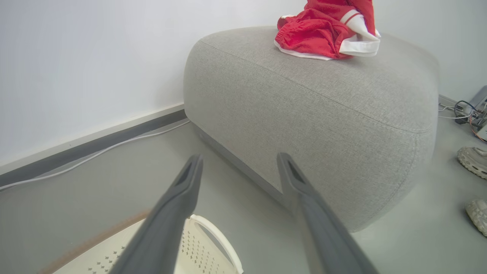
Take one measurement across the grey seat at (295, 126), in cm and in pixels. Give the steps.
Actual span ≈ 53.2 cm
Edge pixels: (190, 119), (434, 137)
Span in the image = √((434 - 190)² + (137 - 119)²) = 245 px
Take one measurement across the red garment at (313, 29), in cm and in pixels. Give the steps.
Actual span ≈ 16.7 cm
Edge pixels: (279, 29), (374, 29)
Span in the image = 374 - 279 = 95 px
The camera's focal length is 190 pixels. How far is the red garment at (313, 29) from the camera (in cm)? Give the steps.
Depth = focal length × actual span / span in the image = 190 × 16.7 / 95 = 33.4 cm
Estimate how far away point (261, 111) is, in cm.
36.3
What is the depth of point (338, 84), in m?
0.304
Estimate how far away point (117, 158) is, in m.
0.555
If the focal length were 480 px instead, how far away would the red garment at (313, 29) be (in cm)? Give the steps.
Depth = focal length × actual span / span in the image = 480 × 16.7 / 95 = 84.4 cm
